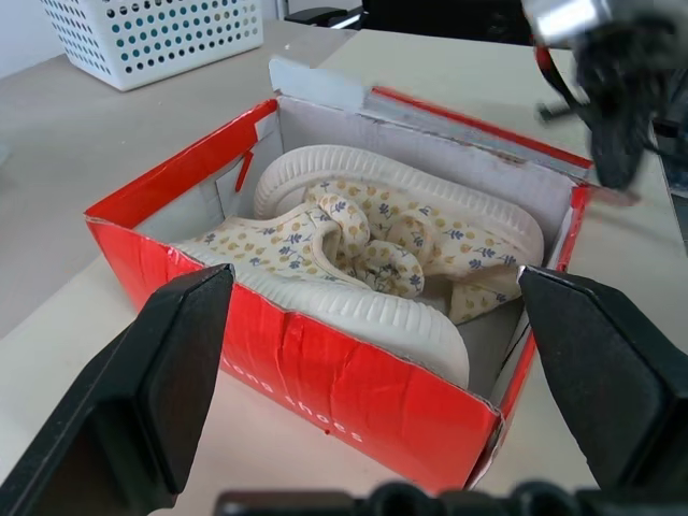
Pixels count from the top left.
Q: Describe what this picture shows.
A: A pair of cream floral-patterned shoes with thick white soles sits in an open red box on a table, with black gripper fingers in the foreground, a white perforated basket behind, and a blurry dark mechanical object at the upper right.
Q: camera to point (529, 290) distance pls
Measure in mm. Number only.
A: 98
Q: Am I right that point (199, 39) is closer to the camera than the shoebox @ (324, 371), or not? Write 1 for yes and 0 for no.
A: 0
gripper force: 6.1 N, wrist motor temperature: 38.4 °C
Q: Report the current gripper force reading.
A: 6.1 N
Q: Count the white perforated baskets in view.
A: One
